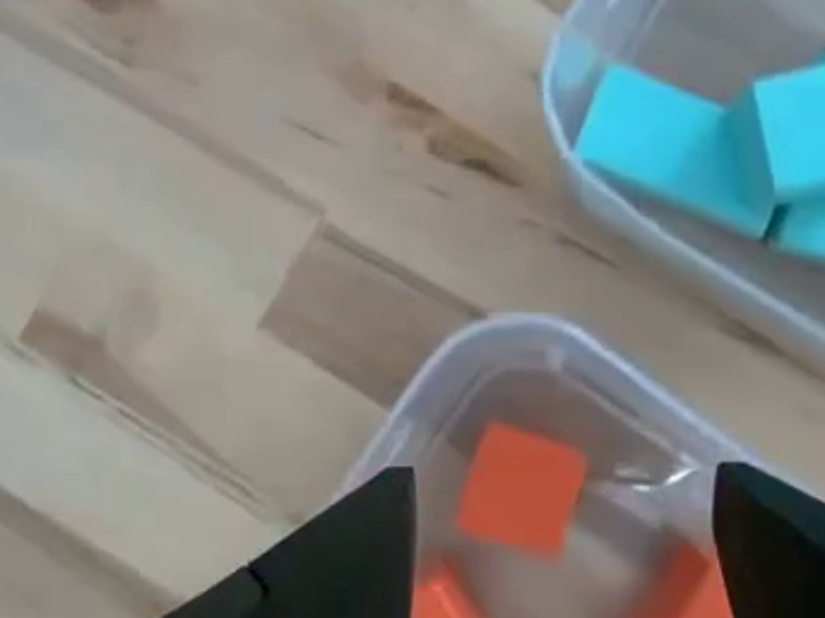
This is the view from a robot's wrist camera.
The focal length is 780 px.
Question: Does the direction the gripper faces take it within 20 millimeters of the light blue block near column 655, row 143? Answer in JSON.
Answer: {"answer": false}

Question: Robot, how far are your fingertips from the red-orange cube near column 525, row 477, in millimeters? Answer in JSON.
Answer: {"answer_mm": 103}

